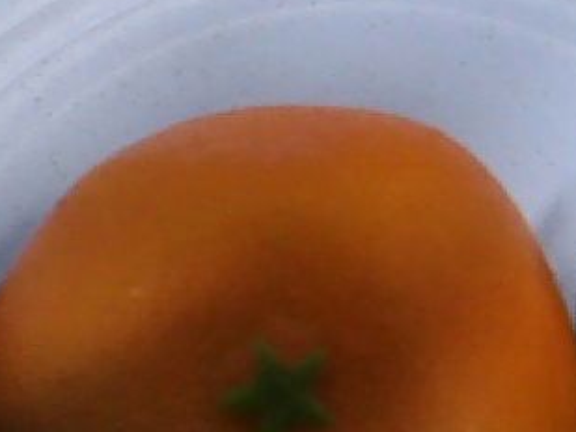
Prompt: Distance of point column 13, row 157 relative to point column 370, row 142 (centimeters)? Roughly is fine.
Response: Estimated: 8cm.

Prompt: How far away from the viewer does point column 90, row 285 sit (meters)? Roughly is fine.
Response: Somewhere near 0.09m.

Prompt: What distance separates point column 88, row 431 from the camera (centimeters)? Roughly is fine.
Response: The depth is 9cm.

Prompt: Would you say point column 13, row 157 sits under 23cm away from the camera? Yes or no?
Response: Yes

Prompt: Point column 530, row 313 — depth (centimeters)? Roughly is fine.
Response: That's 10cm.

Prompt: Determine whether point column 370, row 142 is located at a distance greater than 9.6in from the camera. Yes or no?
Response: No

